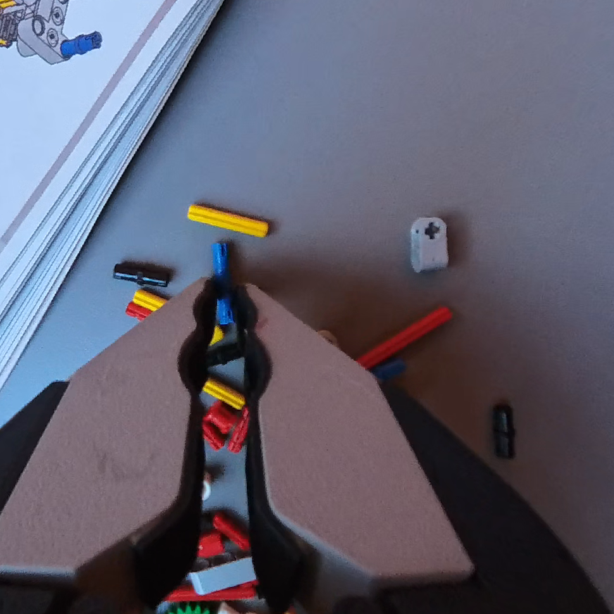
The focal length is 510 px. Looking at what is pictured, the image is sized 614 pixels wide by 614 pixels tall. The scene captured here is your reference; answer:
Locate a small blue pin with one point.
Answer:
(221, 280)

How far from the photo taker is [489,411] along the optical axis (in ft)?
0.560

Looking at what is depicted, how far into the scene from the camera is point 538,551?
0.232ft

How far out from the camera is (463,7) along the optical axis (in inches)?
6.08

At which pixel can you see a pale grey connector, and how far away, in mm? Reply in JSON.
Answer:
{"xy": [427, 243], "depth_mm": 153}

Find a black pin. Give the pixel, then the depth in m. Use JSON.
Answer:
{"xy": [141, 273], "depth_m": 0.144}

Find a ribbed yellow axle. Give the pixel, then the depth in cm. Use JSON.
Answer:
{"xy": [227, 221], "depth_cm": 14.7}

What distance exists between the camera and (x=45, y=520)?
0.209ft

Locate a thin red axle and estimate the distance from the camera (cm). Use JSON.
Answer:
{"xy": [406, 335], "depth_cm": 15.8}

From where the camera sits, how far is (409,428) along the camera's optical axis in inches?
3.47

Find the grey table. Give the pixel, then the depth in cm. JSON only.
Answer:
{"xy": [574, 23], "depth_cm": 16.0}

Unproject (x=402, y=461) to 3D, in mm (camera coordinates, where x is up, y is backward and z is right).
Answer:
(-25, -82, 14)

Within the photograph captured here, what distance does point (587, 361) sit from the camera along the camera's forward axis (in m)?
0.173

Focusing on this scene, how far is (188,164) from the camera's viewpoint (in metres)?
0.148

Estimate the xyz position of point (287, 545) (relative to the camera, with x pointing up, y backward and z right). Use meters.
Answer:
(-0.033, -0.068, -0.003)

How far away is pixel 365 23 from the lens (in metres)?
0.151
